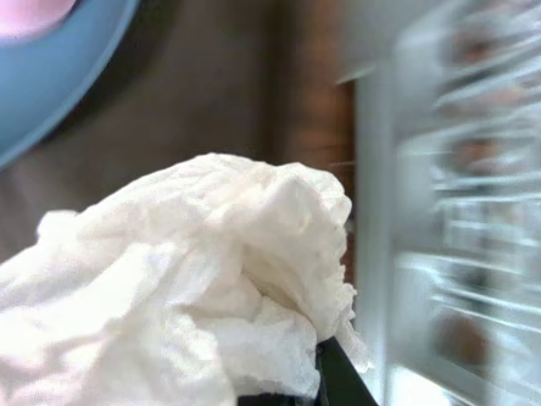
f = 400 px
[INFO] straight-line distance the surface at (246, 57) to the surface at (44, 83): 3 inches
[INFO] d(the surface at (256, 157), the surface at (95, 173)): 3 inches
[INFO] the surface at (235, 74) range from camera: 7 inches
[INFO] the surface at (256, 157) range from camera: 7 inches
